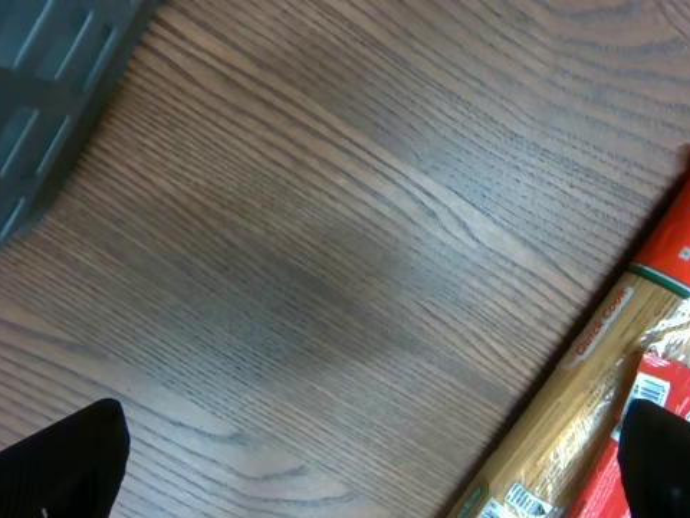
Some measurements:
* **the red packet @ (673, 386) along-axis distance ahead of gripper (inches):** 4
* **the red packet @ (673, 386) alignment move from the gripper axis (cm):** right 14, down 7
